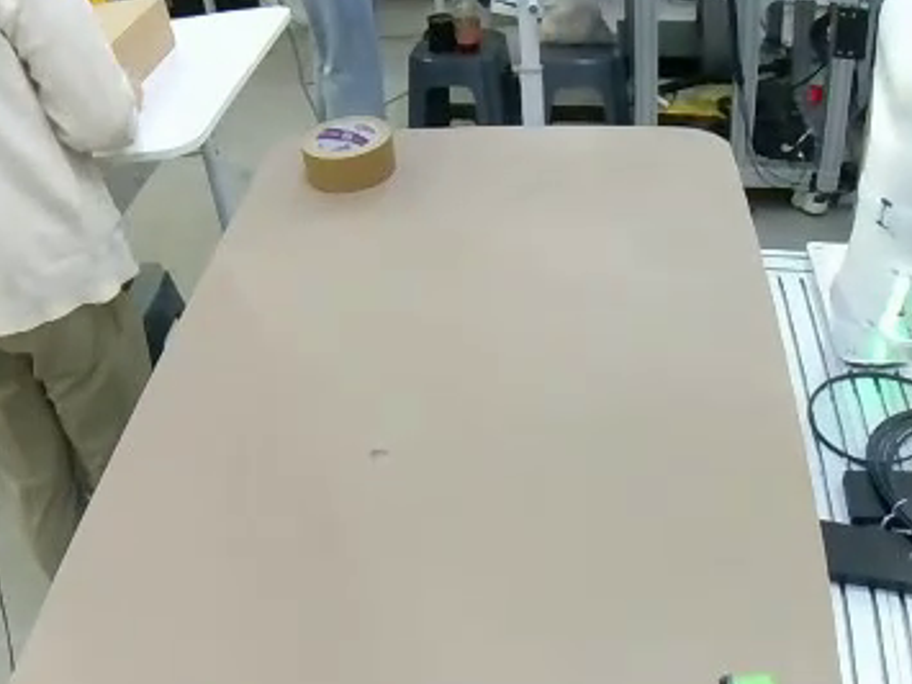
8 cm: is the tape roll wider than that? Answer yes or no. yes
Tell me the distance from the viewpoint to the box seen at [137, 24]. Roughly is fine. about 138 cm
